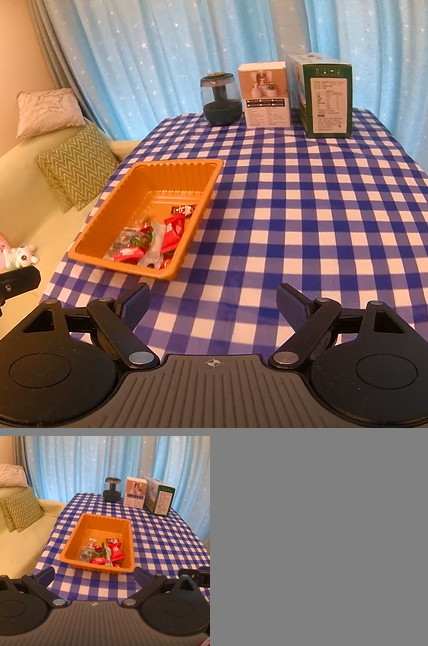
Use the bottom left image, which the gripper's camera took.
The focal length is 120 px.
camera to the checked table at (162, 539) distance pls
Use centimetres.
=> 51.4 centimetres.
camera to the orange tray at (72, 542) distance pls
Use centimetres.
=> 39.6 centimetres.
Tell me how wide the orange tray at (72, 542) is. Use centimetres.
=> 21.6 centimetres.
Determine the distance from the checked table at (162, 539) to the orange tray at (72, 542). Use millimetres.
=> 419 millimetres.
